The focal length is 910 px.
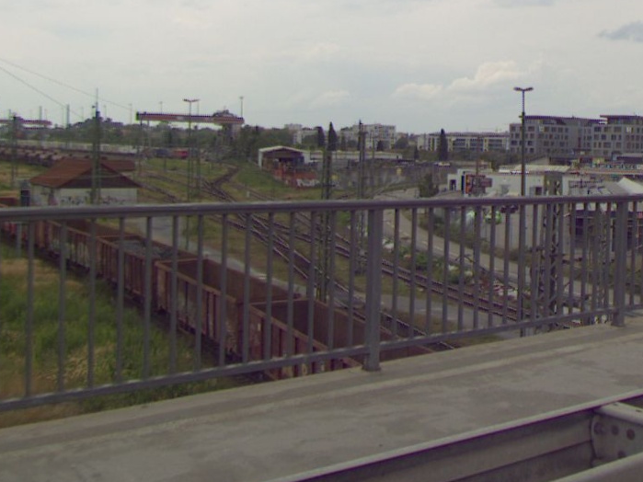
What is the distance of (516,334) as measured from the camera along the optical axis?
158 ft

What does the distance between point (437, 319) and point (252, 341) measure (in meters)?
15.9

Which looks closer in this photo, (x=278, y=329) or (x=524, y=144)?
(x=278, y=329)

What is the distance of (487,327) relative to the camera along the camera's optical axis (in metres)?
49.8

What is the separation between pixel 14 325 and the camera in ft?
149

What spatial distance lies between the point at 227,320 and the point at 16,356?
960cm

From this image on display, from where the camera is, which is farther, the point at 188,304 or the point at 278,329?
the point at 188,304

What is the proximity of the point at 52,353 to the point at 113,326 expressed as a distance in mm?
7544

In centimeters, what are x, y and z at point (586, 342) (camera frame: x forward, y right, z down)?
(3886, 1156, 429)

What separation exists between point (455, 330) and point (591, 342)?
9884 millimetres

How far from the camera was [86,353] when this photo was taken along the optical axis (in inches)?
1574

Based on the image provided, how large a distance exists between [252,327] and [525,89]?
660 inches

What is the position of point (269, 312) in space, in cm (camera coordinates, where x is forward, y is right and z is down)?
(3925, -199, 282)

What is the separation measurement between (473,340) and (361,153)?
25.6 meters

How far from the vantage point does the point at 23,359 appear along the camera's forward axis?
43.2m

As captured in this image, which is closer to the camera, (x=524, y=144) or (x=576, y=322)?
(x=524, y=144)

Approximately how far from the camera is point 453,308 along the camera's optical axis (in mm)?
55554

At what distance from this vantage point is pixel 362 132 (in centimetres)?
6802

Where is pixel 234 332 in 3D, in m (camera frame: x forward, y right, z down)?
(40.80, -3.57, 3.72)

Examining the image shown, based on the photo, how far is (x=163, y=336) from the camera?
48510mm

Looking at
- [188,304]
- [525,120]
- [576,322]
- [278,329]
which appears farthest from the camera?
[576,322]

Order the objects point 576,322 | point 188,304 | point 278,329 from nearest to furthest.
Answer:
point 278,329
point 188,304
point 576,322

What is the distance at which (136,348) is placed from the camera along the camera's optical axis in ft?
133
